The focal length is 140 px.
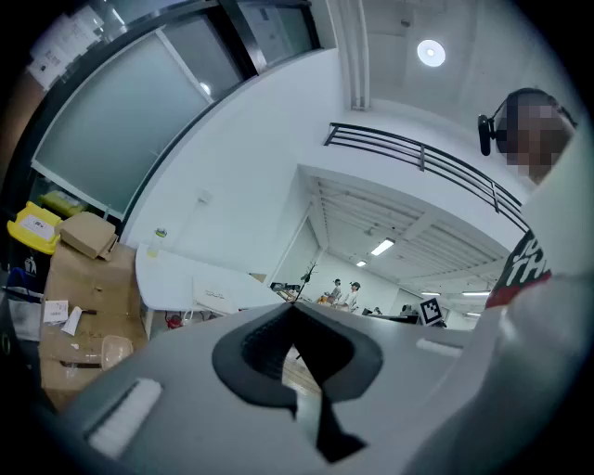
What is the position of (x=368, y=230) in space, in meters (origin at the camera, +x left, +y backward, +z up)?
(-1.438, -2.470, 0.070)

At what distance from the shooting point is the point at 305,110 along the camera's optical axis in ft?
4.936

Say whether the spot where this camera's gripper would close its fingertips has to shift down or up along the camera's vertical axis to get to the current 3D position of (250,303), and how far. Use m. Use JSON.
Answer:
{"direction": "down", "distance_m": 0.397}

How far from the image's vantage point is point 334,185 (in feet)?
7.684

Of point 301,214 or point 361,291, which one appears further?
point 361,291

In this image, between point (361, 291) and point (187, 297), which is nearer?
point (187, 297)

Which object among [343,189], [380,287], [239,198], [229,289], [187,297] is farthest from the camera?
[380,287]

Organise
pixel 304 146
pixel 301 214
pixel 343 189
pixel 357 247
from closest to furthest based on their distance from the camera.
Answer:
pixel 304 146 → pixel 343 189 → pixel 301 214 → pixel 357 247

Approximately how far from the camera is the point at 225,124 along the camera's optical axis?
826mm

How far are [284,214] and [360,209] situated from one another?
1539 mm

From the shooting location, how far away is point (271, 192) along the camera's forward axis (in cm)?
165.1

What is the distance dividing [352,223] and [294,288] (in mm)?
3232

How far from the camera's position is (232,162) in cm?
103.9

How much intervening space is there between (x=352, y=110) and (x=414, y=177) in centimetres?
237.1

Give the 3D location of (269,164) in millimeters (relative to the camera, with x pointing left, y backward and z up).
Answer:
(258, -1422, 760)

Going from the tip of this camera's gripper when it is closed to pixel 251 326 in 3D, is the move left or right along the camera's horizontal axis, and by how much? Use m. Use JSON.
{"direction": "left", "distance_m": 0.032}

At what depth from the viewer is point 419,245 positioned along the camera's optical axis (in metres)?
2.450

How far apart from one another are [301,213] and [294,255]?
148.3 cm

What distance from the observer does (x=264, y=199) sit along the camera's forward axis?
158.6 centimetres

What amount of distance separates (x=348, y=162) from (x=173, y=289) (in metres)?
2.116

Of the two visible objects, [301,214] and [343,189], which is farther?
[301,214]

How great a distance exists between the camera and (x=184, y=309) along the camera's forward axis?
17.10 inches

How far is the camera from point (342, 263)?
18.477 feet

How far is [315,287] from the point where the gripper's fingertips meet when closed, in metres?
5.901

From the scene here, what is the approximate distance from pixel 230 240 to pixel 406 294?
7.218 m

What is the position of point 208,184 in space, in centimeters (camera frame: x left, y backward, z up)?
(64.8, -93.9, 38.3)

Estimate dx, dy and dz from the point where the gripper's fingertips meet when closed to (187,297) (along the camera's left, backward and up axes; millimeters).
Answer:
(491, -404, -235)
